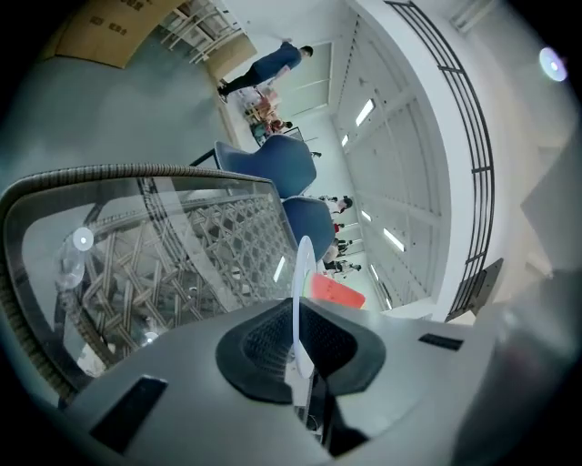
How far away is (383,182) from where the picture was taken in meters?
3.154

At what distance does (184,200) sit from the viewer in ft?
0.480

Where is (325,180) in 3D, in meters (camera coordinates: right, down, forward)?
(1.363, -2.125, 5.537)

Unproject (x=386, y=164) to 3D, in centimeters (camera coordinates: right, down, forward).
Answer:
(217.5, -154.1, 263.2)

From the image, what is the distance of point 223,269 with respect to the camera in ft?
0.610

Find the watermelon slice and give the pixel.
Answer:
(337, 293)

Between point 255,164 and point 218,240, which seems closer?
point 218,240

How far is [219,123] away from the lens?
1258mm

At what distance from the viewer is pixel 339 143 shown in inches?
193.55

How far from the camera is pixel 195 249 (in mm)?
149

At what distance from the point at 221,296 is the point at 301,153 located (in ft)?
3.026

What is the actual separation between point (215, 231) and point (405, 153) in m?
3.016

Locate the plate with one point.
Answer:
[303, 272]

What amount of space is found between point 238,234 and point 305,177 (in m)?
0.739

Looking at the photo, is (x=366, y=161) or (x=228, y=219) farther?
(x=366, y=161)

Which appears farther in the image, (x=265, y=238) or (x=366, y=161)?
(x=366, y=161)

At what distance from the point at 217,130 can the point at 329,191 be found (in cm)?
508.1

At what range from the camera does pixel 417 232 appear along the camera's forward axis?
2.192m

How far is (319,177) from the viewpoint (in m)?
5.532
